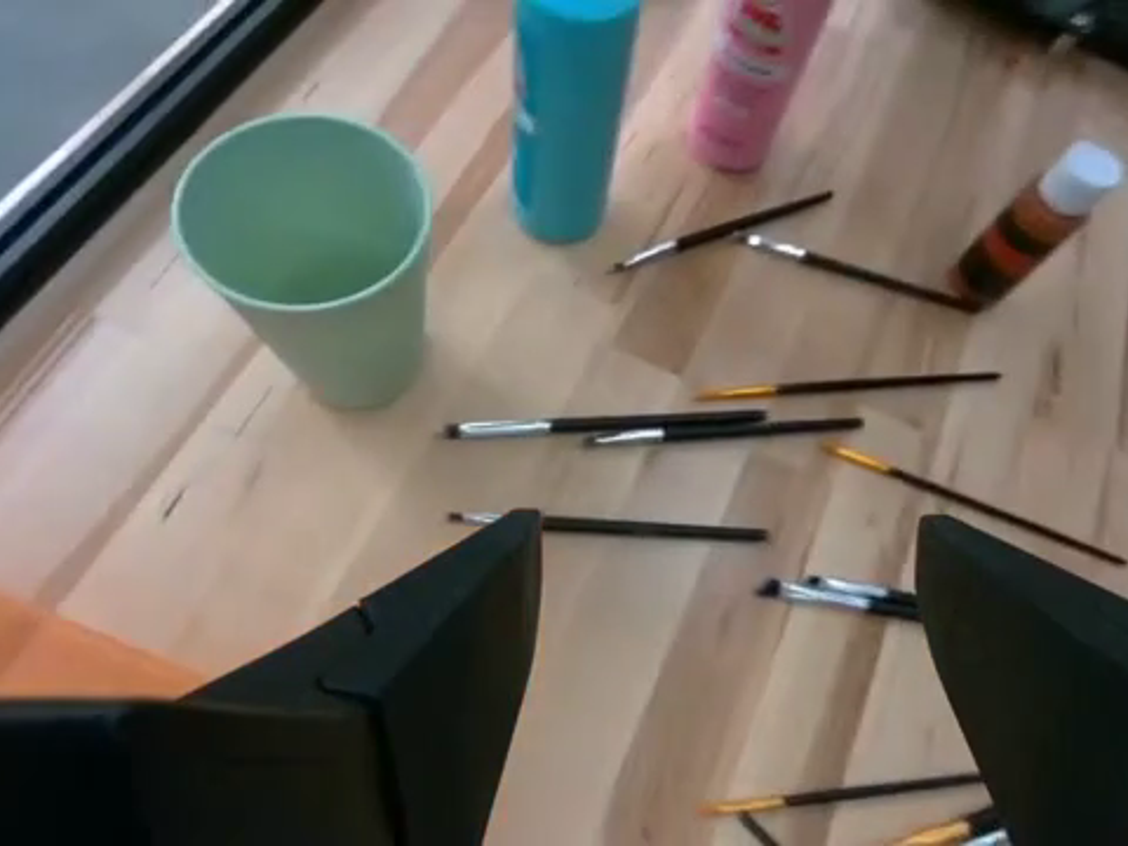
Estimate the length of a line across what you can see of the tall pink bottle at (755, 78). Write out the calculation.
True span ≈ 4.4 cm
Opposite edges: (710, 65), (793, 90)
Span in the image = √((793 − 710)² + (90 − 65)²) = 87 px
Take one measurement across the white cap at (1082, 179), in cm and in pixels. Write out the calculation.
True span ≈ 2.5 cm
Opposite edges: (1061, 159), (1101, 198)
Span in the image = √((1101 − 1061)² + (198 − 159)²) = 56 px
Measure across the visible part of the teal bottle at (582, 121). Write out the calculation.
True span ≈ 4.4 cm
Opposite edges: (516, 120), (619, 122)
Span in the image = √((619 − 516)² + (122 − 120)²) = 103 px
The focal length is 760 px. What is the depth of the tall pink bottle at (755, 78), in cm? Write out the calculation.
Distance from the camera = focal length × true span / span in the image = 760 × 4.4 / 87 = 38.4 cm
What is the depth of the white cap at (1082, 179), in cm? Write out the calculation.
Distance from the camera = focal length × true span / span in the image = 760 × 2.5 / 56 = 33.9 cm
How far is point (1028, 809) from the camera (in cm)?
7.9
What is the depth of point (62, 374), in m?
0.323
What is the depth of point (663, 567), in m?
0.337
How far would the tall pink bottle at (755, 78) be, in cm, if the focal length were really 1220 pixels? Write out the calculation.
Distance from the camera = focal length × true span / span in the image = 1220 × 4.4 / 87 = 61.7 cm
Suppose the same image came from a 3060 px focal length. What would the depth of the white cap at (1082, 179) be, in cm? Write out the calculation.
Distance from the camera = focal length × true span / span in the image = 3060 × 2.5 / 56 = 136.6 cm
